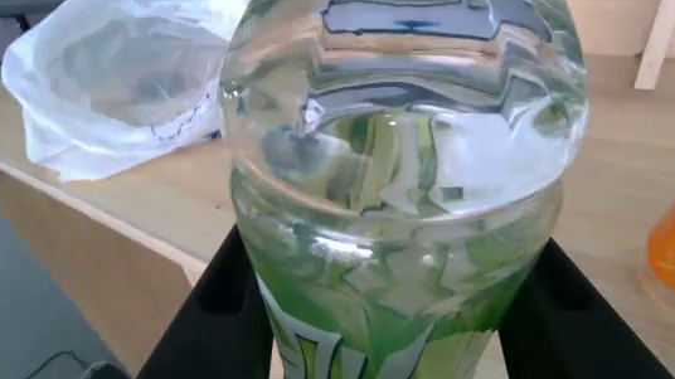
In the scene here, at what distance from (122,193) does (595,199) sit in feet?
1.44

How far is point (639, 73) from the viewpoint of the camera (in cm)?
42.6

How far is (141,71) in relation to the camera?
0.64m

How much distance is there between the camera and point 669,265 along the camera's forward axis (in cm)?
20.9

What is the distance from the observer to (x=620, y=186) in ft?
1.03

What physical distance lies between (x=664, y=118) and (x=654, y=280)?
0.23 metres

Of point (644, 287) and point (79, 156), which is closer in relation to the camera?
point (644, 287)

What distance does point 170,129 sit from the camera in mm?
483

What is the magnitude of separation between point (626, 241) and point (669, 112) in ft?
0.66

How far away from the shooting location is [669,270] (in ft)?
0.69

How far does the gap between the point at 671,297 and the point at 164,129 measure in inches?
19.19

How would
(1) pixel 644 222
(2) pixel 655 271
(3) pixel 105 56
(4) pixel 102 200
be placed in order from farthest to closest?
(3) pixel 105 56 > (4) pixel 102 200 > (1) pixel 644 222 > (2) pixel 655 271

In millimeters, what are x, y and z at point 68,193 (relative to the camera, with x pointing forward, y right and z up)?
(448, -287, -4)

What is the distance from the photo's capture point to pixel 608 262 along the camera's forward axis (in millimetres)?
259

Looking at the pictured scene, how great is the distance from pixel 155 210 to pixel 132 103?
30.2 centimetres

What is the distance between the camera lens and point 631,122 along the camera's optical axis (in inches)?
15.06

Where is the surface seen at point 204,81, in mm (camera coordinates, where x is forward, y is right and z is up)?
(655, -206, 169)

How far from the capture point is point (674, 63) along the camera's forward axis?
1.494 ft

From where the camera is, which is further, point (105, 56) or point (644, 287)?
point (105, 56)

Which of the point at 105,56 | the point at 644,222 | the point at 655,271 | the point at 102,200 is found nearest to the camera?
the point at 655,271

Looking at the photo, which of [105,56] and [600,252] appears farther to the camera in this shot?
[105,56]

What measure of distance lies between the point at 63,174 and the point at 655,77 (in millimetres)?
651

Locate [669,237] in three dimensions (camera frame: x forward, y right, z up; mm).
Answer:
(207, 173, -25)
